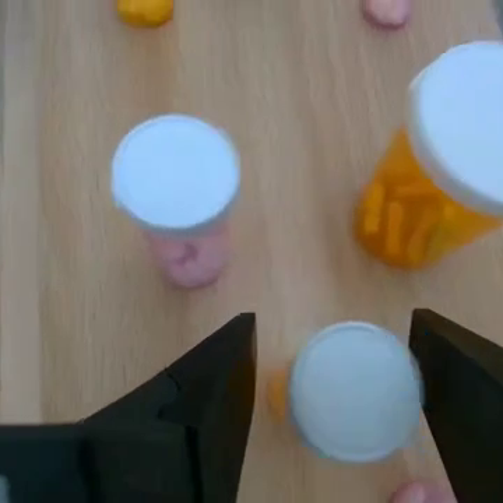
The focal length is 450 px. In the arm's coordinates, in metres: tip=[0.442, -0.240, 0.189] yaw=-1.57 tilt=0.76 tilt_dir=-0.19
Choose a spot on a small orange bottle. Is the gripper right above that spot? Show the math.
Small orange bottle: at (355, 396)
Going straight down, the gripper lands at: (333, 330)
Error right in the image ~ -0.002 m
Error up in the image ~ -0.016 m
Image right, in the arm's axes = (cos(yaw), sin(yaw)) = (cos(-1.57), sin(-1.57)) = (0.001, -1.000)
Image up, in the arm's axes = (-sin(yaw), cos(yaw)) = (1.000, 0.001)
Move = error right * image right + error up * image up = -0.002 * (0.001, -1.000) + (-0.016) * (1.000, 0.001) = (-0.016, 0.002) m
Goal = tip + move = (0.442, -0.240) + (-0.016, 0.002) = (0.426, -0.238) m
Distance to move = sqrt((-0.016)**2 + 0.002**2) = 0.016 m
Lined up (within 0.02 m)? 0.016 < 0.02, so yes
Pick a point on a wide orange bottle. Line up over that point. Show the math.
Wide orange bottle: at (474, 168)
Going straight down, the gripper lands at: (333, 330)
Error right in the image ~ 0.028 m
Error up in the image ~ 0.034 m
Image right, in the arm's axes = (cos(yaw), sin(yaw)) = (cos(-1.57), sin(-1.57)) = (0.001, -1.000)
Image up, in the arm's axes = (-sin(yaw), cos(yaw)) = (1.000, 0.001)
Move = error right * image right + error up * image up = 0.028 * (0.001, -1.000) + 0.034 * (1.000, 0.001) = (0.034, -0.028) m
Goal = tip + move = (0.442, -0.240) + (0.034, -0.028) = (0.476, -0.268) m
Distance to move = sqrt(0.034**2 + (-0.028)**2) = 0.044 m
Lined up before moving (within 0.02 m)? 0.044 >= 0.02, so no
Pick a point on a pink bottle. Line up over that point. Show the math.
Pink bottle: at (175, 189)
Going straight down, the gripper lands at: (333, 330)
Error right in the image ~ -0.038 m
Error up in the image ~ 0.025 m
Image right, in the arm's axes = (cos(yaw), sin(yaw)) = (cos(-1.57), sin(-1.57)) = (0.001, -1.000)
Image up, in the arm's axes = (-sin(yaw), cos(yaw)) = (1.000, 0.001)
Move = error right * image right + error up * image up = -0.038 * (0.001, -1.000) + 0.025 * (1.000, 0.001) = (0.025, 0.038) m
Goal = tip + move = (0.442, -0.240) + (0.025, 0.038) = (0.467, -0.202) m
Distance to move = sqrt(0.025**2 + 0.038**2) = 0.045 m
Lined up before moving (within 0.02 m)? 0.045 >= 0.02, so no
